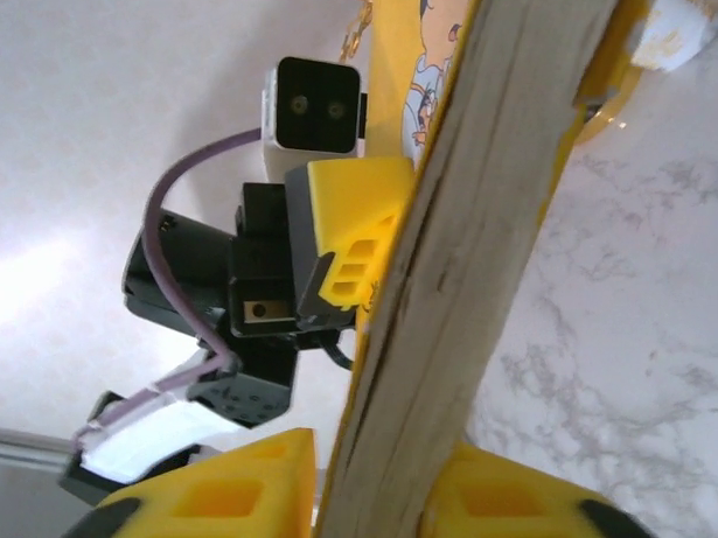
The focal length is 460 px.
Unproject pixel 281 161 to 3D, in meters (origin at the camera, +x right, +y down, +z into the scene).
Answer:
(-0.037, -0.051, 0.219)

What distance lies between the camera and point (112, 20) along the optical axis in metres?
0.604

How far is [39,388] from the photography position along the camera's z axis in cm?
70.5

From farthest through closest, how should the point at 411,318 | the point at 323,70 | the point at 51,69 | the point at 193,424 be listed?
the point at 51,69, the point at 193,424, the point at 323,70, the point at 411,318

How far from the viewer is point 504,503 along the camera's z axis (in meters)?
0.070

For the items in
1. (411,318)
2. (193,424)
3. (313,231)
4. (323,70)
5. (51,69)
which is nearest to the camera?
(411,318)

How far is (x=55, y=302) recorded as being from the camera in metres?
0.673

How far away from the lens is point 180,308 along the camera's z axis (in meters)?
0.253

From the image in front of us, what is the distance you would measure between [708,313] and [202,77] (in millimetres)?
650

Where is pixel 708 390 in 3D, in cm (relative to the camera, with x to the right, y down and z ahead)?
(25.3, 8.8, 32.8)

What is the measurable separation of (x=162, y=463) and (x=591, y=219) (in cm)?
49.3

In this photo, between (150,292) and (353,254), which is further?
(150,292)

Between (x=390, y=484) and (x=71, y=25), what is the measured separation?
0.732 metres

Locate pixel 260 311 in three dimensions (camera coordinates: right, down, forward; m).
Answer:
(-0.043, 0.018, 0.200)

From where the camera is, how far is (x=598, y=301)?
17.98 inches

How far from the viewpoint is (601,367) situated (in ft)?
1.404

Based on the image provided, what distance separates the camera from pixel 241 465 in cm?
7.3

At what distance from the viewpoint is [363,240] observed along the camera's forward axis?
153mm

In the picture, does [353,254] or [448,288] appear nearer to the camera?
[448,288]

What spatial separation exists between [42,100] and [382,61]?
61.8 centimetres

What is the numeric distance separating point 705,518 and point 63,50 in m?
0.817

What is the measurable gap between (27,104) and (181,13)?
235mm

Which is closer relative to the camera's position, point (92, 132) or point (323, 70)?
point (323, 70)
